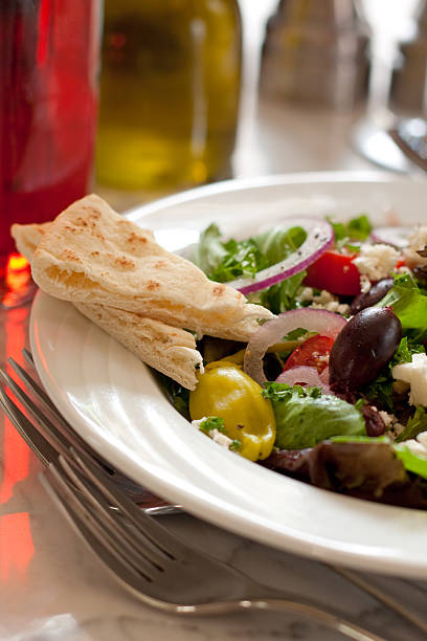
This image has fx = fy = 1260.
> Estimate the black kalamata olive located at (x=363, y=348)'s real width, not how big it looks in the image. I need it in cm.
1.7 cm
> Whats the length of the black kalamata olive located at (x=363, y=348)
1: 8.9 cm
2: 1.8 cm
3: 5.2 cm
4: 3.1 cm
4
> please estimate depth for the red onion slice located at (x=295, y=259)
1: 18.9 cm
2: 29.2 cm
3: 45.1 cm
3
> need width of the sliced red tomato located at (x=334, y=273)
I need it in cm.
2.0 cm
